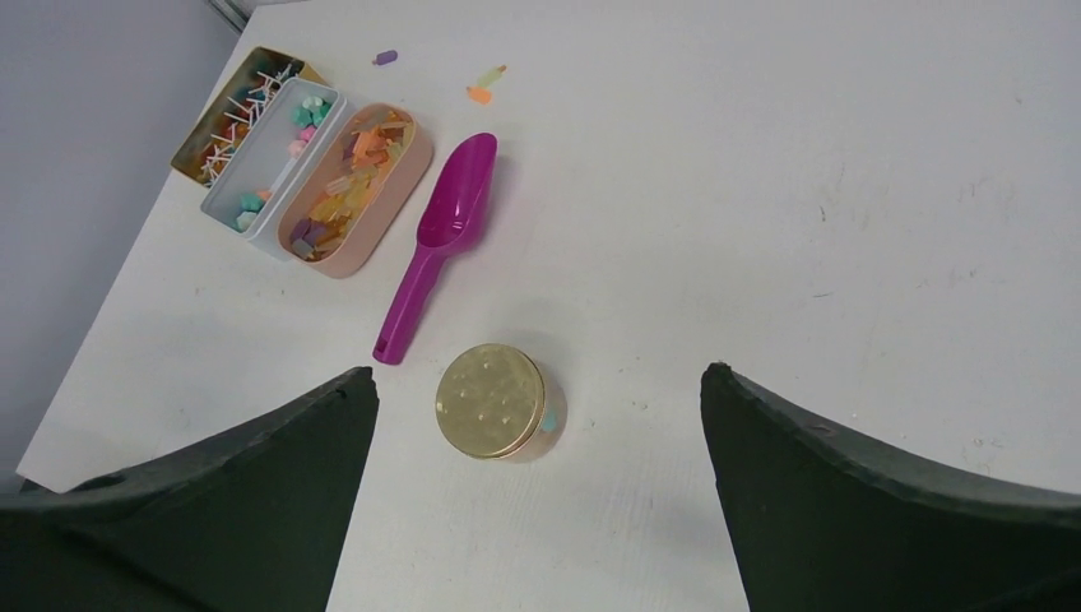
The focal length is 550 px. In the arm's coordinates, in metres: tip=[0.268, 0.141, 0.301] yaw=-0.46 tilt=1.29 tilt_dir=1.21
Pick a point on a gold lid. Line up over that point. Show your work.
Gold lid: pixel (490, 395)
Going straight down, the gripper lands at: (670, 478)
Offset right in the picture ~ -0.114 m
Offset up in the picture ~ 0.055 m
Picture right, in the arm's axes = (cos(yaw), sin(yaw)) = (cos(-0.46), sin(-0.46)) = (0.896, -0.444)
Picture up, in the arm's axes = (-sin(yaw), cos(yaw)) = (0.444, 0.896)
Move = offset right * picture right + offset up * picture up = -0.114 * (0.896, -0.444) + 0.055 * (0.444, 0.896) = (-0.078, 0.100) m
New position = tip + move = (0.268, 0.141) + (-0.078, 0.100) = (0.190, 0.241) m
Length of the move = sqrt((-0.078)**2 + 0.100**2) = 0.127 m
Lined up before moving (within 0.02 m)? 0.127 >= 0.02, so no
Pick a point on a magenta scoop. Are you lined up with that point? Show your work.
Magenta scoop: pixel (451, 219)
Going straight down, the gripper lands at: (670, 478)
Offset right in the picture ~ -0.173 m
Offset up in the picture ~ 0.232 m
Picture right, in the arm's axes = (cos(yaw), sin(yaw)) = (cos(-0.46), sin(-0.46)) = (0.896, -0.444)
Picture up, in the arm's axes = (-sin(yaw), cos(yaw)) = (0.444, 0.896)
Move = offset right * picture right + offset up * picture up = -0.173 * (0.896, -0.444) + 0.232 * (0.444, 0.896) = (-0.052, 0.285) m
New position = tip + move = (0.268, 0.141) + (-0.052, 0.285) = (0.216, 0.426) m
Length of the move = sqrt((-0.052)**2 + 0.285**2) = 0.290 m
Lined up (within 0.02 m)? 0.290 >= 0.02, so no
